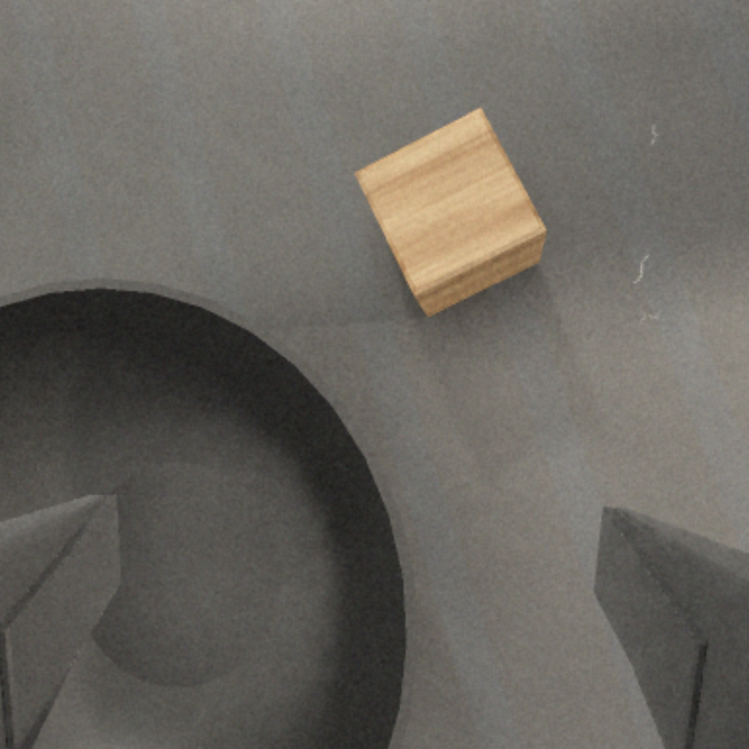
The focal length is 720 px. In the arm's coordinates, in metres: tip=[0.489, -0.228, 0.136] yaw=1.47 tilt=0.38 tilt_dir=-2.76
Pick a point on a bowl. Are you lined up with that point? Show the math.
Bowl: at (216, 536)
Where the gripper would land: (446, 474)
Gap right in the image: about -0.083 m
Gap up in the image: about -0.024 m
Image right, in the arm's axes = (cos(yaw), sin(yaw)) = (cos(1.47), sin(1.47)) = (0.101, 0.995)
Image up, in the arm's axes = (-sin(yaw), cos(yaw)) = (-0.995, 0.101)
Move = gap right * image right + gap up * image up = -0.083 * (0.101, 0.995) + (-0.024) * (-0.995, 0.101) = (0.015, -0.085) m
Goal = tip + move = (0.489, -0.228) + (0.015, -0.085) = (0.504, -0.313) m
Length of the move = sqrt(0.015^2 + (-0.085)^2) = 0.086 m
Lined up (within 0.02 m)? 0.086 >= 0.02, so no
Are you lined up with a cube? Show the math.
Cube: at (455, 212)
Where the gripper would land: (446, 474)
Gap right in the image: about 0.005 m
Gap up in the image: about 0.082 m
Image right, in the arm's axes = (cos(yaw), sin(yaw)) = (cos(1.47), sin(1.47)) = (0.101, 0.995)
Image up, in the arm's axes = (-sin(yaw), cos(yaw)) = (-0.995, 0.101)
Move = gap right * image right + gap up * image up = 0.005 * (0.101, 0.995) + 0.082 * (-0.995, 0.101) = (-0.081, 0.013) m
Goal = tip + move = (0.489, -0.228) + (-0.081, 0.013) = (0.408, -0.215) m
Length of the move = sqrt((-0.081)^2 + 0.013^2) = 0.082 m
Lined up (within 0.02 m)? 0.082 >= 0.02, so no
